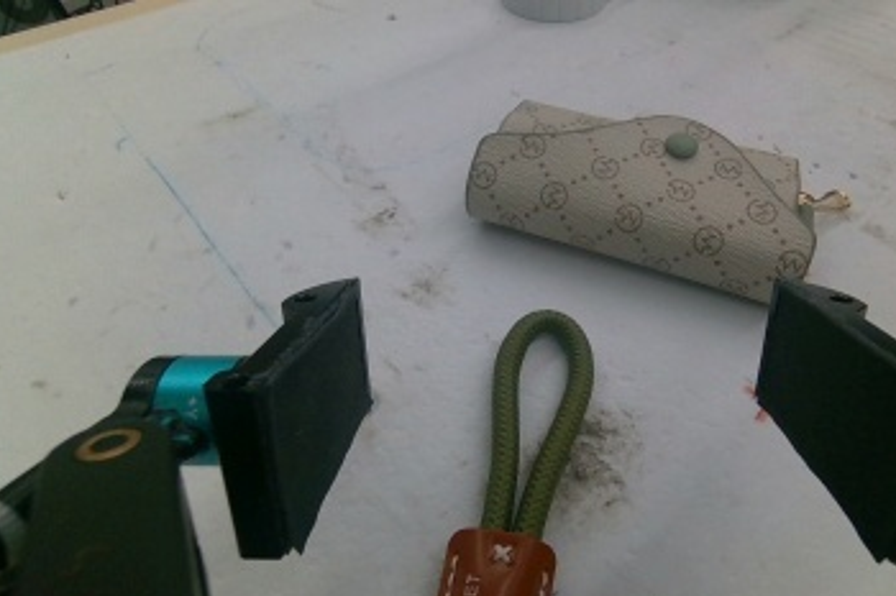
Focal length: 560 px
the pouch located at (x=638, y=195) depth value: 172 mm
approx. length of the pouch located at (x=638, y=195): 106 mm
